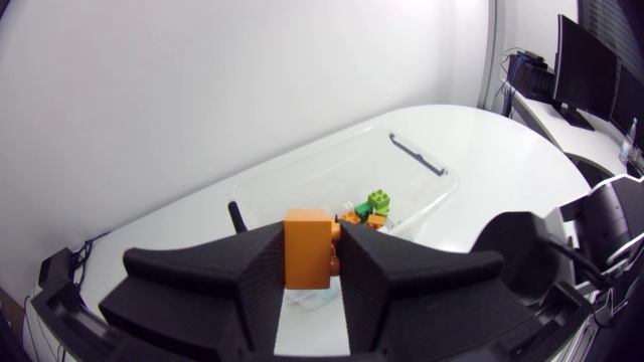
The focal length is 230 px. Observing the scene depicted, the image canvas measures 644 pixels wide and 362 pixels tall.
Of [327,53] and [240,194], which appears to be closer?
[240,194]

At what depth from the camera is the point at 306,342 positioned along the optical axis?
0.273 metres

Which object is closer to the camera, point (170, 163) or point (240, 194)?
point (240, 194)

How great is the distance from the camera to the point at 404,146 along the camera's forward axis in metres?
0.353

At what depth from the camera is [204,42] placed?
416mm

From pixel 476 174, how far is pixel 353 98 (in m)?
0.436

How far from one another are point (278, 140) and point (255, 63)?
9.11 inches

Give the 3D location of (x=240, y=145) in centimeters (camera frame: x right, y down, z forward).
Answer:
(-19.5, -5.1, 60.0)

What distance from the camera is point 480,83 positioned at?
1.069 meters

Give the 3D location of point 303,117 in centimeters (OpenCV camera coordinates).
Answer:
(-2.6, -13.5, 64.8)

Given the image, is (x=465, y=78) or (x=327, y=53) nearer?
(x=327, y=53)

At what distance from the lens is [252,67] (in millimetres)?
503

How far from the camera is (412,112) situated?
0.765 metres

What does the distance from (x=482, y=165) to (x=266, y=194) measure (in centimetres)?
56.6

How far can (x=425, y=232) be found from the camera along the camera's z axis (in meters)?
0.395

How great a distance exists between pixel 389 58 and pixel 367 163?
1.553ft

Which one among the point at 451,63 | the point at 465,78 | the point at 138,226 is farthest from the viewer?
the point at 465,78

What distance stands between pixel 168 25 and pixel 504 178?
0.894m

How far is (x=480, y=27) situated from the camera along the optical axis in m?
0.818

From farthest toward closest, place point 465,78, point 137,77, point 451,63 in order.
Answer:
point 465,78 → point 451,63 → point 137,77

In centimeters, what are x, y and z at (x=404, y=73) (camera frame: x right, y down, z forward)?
(33.4, -33.0, 74.2)

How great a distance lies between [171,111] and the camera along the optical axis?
0.458m

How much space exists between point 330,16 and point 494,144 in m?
0.632
